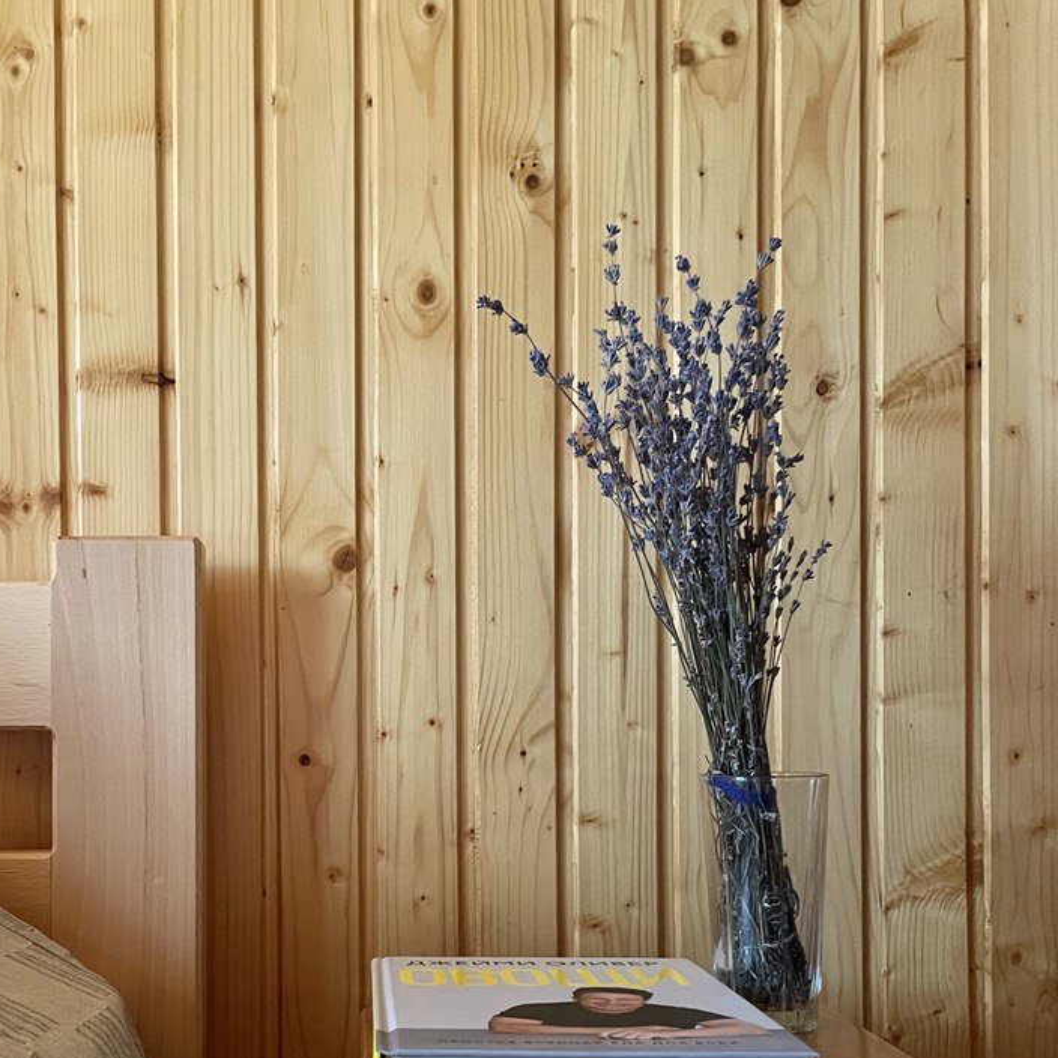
Would the headboard post be more than 0.9 m from the camera in this shot?

Yes.

Would the hardcover book be more than 0.7 m from the camera in this shot?

Yes.

Would the glass vase seen at 770,888 be more than 0.6 m from the camera in this shot?

Yes.

Would the dried lavender bouquet be more than 0.5 m from the camera in this shot?

Yes.

